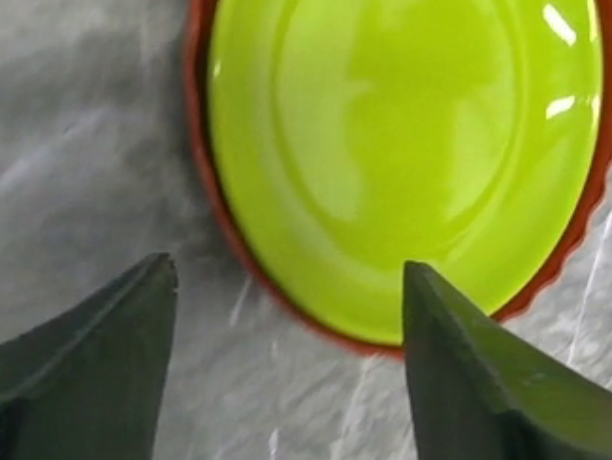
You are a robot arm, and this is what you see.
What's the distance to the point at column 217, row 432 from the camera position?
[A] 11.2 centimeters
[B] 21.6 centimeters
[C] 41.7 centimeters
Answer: B
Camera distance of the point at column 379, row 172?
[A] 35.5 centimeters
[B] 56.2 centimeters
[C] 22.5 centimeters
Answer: C
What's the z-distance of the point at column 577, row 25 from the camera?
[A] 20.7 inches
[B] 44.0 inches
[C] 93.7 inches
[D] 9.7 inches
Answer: D
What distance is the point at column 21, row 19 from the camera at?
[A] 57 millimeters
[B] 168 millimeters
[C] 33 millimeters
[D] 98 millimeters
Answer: B
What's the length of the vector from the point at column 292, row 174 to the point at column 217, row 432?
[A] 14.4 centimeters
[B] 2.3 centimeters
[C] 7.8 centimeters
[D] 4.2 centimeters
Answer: C
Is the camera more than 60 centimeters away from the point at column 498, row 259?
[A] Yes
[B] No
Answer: B
